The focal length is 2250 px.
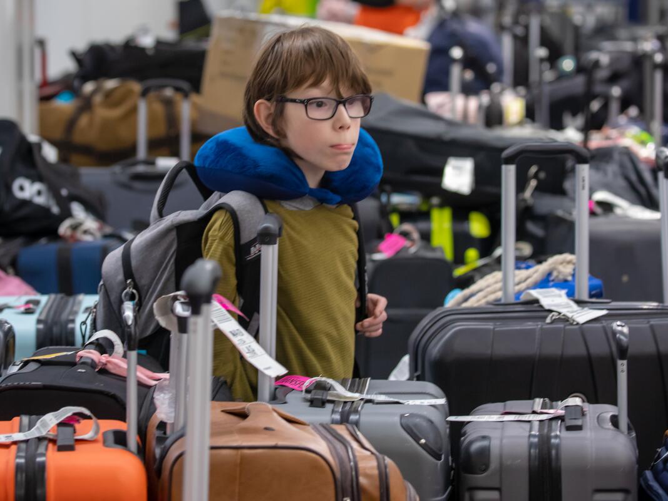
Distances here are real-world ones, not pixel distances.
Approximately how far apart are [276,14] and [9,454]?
1243 centimetres

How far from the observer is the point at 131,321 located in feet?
12.3

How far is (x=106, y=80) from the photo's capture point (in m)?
11.7

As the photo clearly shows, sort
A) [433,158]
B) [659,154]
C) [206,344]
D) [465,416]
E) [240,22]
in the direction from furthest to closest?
[240,22] → [433,158] → [659,154] → [465,416] → [206,344]

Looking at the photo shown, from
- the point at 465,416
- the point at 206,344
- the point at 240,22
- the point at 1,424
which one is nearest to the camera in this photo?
the point at 206,344

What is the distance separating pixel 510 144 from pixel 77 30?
7456 millimetres

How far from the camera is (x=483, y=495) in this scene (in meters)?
4.28

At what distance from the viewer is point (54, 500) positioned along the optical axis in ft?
12.0

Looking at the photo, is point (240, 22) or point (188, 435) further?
point (240, 22)

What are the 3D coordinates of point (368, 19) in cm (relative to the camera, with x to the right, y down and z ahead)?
(24, -160, 1551)

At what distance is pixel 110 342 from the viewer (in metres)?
4.77

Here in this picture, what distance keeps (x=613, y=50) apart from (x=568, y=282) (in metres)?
7.76

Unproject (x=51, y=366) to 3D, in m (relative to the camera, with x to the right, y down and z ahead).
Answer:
(-0.58, 0.24, 4.59)

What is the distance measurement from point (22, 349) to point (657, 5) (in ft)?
66.1

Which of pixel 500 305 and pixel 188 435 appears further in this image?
pixel 500 305

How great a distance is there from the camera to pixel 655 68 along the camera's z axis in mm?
11195

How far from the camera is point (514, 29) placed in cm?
1453

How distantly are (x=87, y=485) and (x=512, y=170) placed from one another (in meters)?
2.23

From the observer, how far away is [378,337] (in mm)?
7312

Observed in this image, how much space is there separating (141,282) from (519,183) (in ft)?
13.7

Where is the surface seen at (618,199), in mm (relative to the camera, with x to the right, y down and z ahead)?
(1069, -191, 8425)

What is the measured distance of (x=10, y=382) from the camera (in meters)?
4.34

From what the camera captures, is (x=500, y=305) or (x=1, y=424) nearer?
(x=1, y=424)
